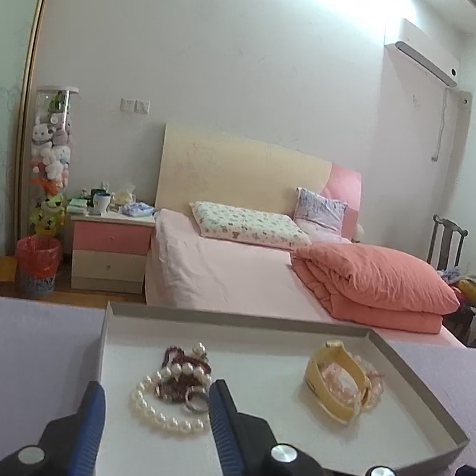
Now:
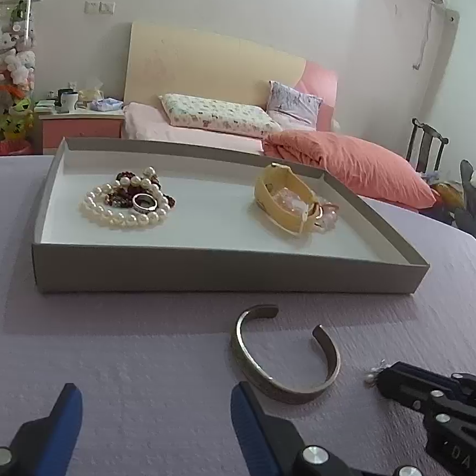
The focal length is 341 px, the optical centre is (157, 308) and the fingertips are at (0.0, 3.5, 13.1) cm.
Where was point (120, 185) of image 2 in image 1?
[172, 373]
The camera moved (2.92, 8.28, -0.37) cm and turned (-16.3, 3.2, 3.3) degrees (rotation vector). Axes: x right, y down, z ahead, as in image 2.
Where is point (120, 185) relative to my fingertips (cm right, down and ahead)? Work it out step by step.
Match in image 1: (172, 373)
Lens distortion: too large to triangulate
Depth: about 29.1 cm
Right of the camera: about -3.3 cm
Down from the camera: about -11.1 cm
Offset = (right, down, depth) - fingertips = (-3.3, -11.1, 29.1) - (0.0, 3.5, 13.1) = (-3.3, -14.6, 16.0) cm
Between the fingers? no
